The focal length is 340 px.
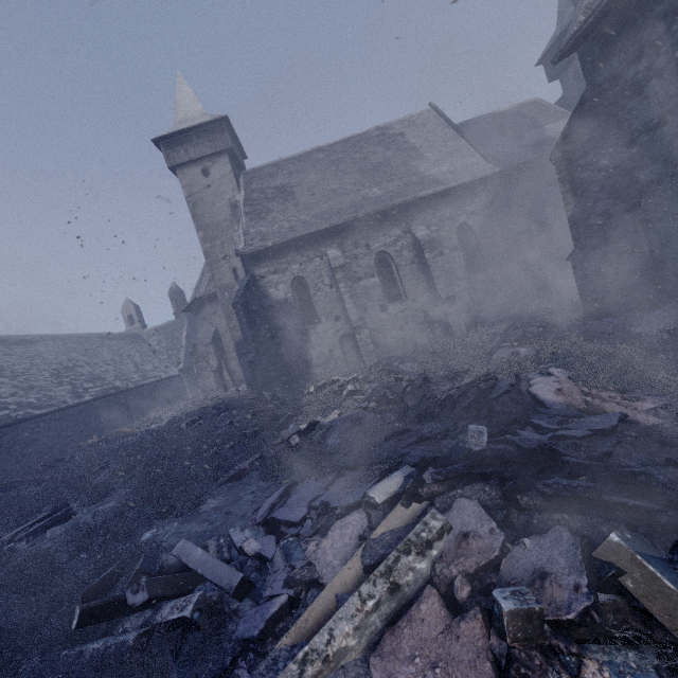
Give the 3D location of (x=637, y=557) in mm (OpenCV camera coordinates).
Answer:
(1547, 1135, 1759)

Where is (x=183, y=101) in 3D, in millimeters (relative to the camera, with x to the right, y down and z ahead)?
(-9285, -14229, 20281)

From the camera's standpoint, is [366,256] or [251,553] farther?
[366,256]

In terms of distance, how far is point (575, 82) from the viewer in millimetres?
21672

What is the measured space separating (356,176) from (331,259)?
18.8ft

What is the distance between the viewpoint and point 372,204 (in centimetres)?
1681

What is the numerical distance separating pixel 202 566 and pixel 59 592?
7.70ft

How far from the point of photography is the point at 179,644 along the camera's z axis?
270 cm

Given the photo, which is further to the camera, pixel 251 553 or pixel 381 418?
pixel 381 418

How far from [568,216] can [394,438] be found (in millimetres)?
8396

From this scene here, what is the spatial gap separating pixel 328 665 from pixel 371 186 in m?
18.5

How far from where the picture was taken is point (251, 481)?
6.51 metres

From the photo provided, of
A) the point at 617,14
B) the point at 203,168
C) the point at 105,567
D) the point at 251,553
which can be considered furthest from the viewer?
the point at 203,168

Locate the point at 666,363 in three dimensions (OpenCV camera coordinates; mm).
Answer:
(4847, 368, 5012)

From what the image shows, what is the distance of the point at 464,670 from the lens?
6.02 ft

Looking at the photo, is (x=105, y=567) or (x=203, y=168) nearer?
(x=105, y=567)

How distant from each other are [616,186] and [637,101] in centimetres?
181

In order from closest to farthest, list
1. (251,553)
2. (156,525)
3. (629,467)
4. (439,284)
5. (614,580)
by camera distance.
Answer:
(614,580) → (629,467) → (251,553) → (156,525) → (439,284)

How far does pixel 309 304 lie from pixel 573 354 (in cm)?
1242

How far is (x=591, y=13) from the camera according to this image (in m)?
7.40

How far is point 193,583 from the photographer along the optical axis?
3.61 meters

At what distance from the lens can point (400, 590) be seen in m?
2.43

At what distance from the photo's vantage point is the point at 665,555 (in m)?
1.78
